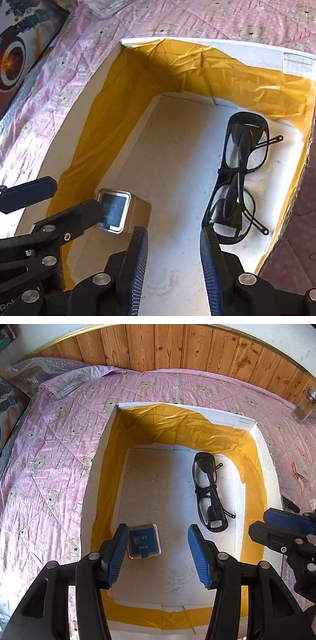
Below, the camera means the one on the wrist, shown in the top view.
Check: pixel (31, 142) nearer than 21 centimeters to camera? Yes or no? no
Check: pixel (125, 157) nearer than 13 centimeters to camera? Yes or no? no
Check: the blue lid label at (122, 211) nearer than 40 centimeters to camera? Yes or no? yes
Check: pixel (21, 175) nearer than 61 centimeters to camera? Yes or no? yes
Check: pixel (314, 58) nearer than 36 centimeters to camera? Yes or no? yes
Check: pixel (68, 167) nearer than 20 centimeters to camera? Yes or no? no
